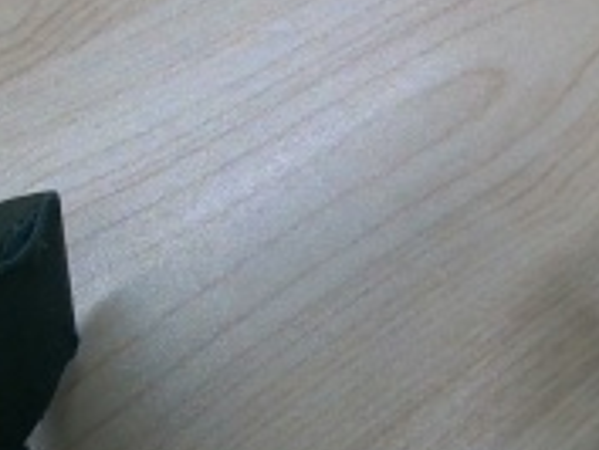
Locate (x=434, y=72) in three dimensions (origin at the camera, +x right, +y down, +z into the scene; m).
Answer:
(0.023, -0.025, 0.124)

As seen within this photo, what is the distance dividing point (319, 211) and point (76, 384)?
0.043m

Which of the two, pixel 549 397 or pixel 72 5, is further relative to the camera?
pixel 72 5

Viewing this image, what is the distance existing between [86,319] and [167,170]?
26mm

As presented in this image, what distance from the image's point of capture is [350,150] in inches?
4.60

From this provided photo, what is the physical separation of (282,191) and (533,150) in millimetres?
40

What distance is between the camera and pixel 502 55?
0.125 meters

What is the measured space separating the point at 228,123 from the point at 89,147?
2.2 cm

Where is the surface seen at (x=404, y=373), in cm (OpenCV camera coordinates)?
(1.5, 2.1, 10.1)

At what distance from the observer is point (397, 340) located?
0.340 feet

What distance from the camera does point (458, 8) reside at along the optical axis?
0.426 ft

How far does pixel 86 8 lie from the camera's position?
0.424ft

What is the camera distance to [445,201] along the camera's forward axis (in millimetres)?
113

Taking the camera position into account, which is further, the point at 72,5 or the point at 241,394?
the point at 72,5

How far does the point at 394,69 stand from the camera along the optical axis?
12.4cm

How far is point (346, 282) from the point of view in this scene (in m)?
0.107

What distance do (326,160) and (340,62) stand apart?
1.9 cm

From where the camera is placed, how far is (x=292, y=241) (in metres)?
0.110

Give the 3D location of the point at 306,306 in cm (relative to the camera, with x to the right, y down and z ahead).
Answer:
(0.1, 1.2, 10.6)

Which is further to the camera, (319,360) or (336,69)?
(336,69)

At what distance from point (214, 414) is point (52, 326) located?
1.00 inches
